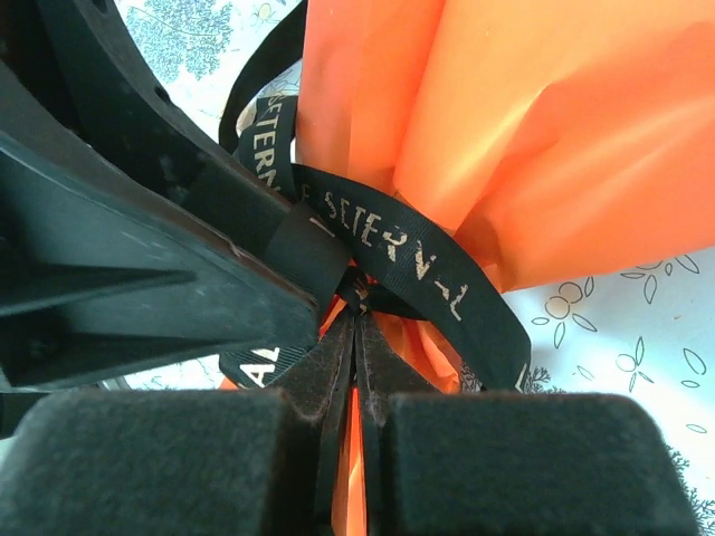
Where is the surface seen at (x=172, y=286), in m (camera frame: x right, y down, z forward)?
(-0.048, 0.005, 0.112)

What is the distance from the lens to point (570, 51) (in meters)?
0.10

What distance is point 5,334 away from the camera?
0.11m

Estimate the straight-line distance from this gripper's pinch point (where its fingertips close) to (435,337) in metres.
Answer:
0.03

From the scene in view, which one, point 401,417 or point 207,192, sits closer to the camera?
point 401,417

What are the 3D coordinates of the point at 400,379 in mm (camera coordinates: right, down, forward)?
(8, 23, 88)

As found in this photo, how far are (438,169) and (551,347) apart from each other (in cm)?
9.9

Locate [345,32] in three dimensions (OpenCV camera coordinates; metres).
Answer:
(-0.005, -0.081, 0.151)

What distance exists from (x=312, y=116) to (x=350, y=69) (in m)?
0.03

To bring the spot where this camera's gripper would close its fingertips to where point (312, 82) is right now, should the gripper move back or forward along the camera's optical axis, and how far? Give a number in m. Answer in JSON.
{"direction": "forward", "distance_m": 0.023}

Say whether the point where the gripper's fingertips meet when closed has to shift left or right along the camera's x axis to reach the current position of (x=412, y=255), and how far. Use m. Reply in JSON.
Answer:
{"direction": "right", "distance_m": 0.018}

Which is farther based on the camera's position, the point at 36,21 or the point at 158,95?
the point at 158,95

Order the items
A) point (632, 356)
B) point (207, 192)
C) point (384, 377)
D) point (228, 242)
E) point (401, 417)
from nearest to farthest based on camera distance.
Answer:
point (401, 417)
point (384, 377)
point (228, 242)
point (207, 192)
point (632, 356)

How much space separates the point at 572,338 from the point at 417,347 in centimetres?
6.7

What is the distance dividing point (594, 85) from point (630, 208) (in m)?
0.03

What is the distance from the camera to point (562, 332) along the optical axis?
0.589 ft

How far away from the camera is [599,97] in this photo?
0.323 feet

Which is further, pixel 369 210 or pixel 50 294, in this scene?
pixel 369 210

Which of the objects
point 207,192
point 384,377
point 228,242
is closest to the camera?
point 384,377

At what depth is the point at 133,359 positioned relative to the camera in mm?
116

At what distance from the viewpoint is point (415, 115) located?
13.8cm

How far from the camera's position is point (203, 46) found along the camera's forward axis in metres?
0.32

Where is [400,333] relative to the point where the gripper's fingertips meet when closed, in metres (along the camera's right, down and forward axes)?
(0.017, 0.005, 0.012)

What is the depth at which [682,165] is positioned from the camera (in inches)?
3.89

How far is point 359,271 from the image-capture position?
0.15 metres

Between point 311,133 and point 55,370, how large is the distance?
0.391ft
